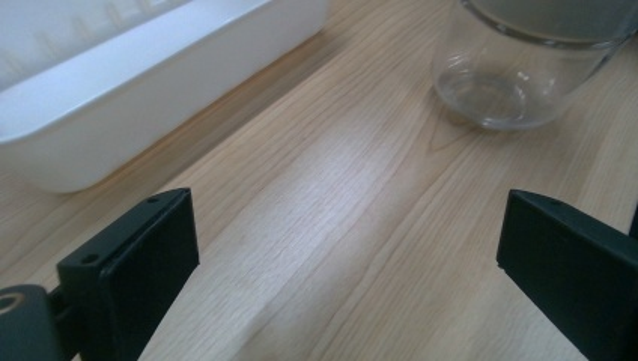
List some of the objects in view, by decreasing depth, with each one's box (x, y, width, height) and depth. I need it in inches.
clear glass cup: [432, 0, 206, 129]; 6.4 in
white plastic dish rack: [0, 0, 328, 193]; 5.2 in

